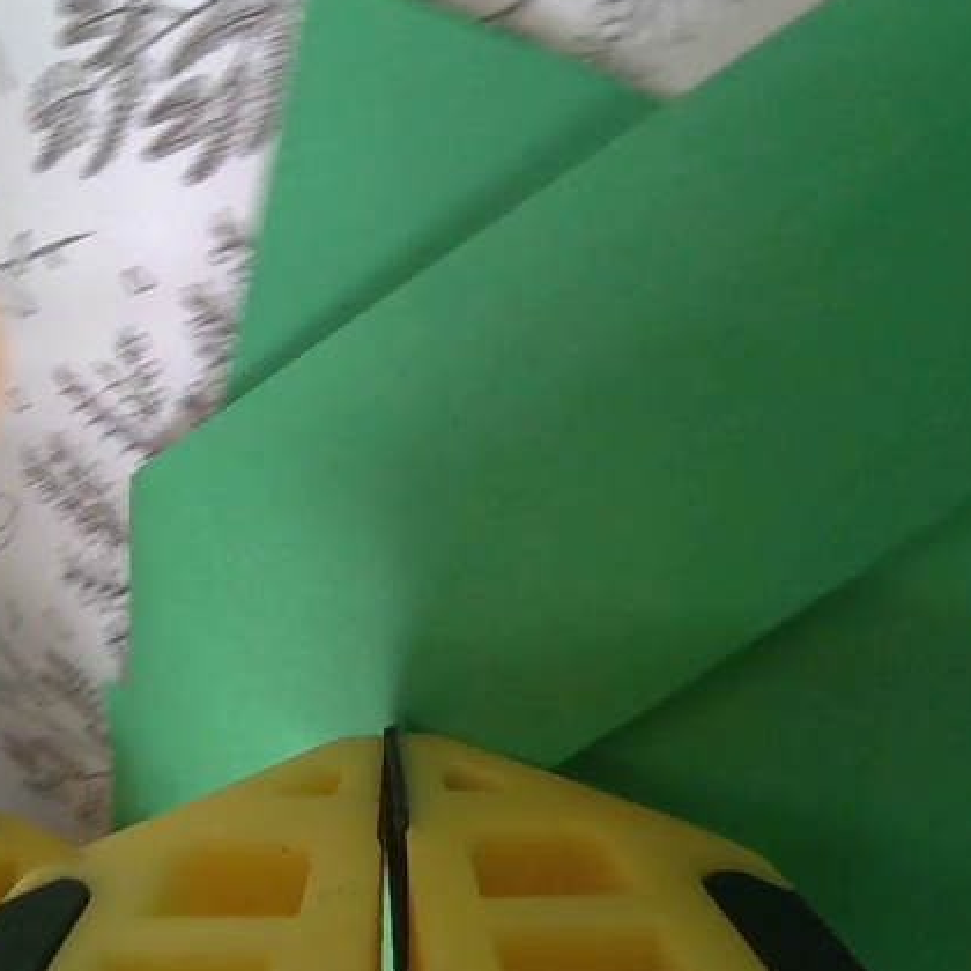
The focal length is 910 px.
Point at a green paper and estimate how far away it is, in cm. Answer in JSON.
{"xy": [814, 304], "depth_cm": 5.8}
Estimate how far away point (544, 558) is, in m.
0.075
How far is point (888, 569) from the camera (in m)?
0.060
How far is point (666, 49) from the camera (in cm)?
6.3
